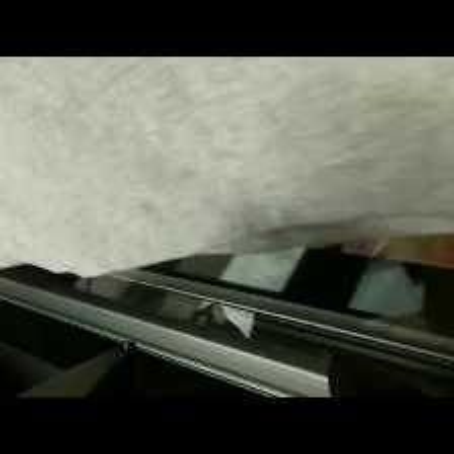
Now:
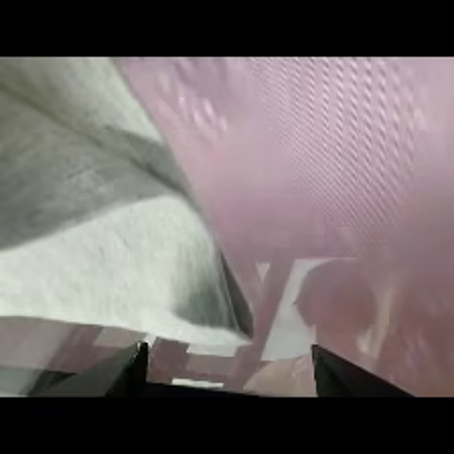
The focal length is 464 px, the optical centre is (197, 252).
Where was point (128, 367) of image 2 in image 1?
on the gripper
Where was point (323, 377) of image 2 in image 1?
on the gripper
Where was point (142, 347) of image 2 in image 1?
on the gripper
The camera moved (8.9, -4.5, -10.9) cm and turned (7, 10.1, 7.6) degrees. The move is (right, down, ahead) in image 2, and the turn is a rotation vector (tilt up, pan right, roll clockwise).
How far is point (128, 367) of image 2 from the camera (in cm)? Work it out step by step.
Match in image 1: it moves with the camera, so can't triangulate
Estimated depth ≈ 16.5 cm
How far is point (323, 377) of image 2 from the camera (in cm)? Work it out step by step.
Match in image 1: it moves with the camera, so can't triangulate
Estimated depth ≈ 17.5 cm
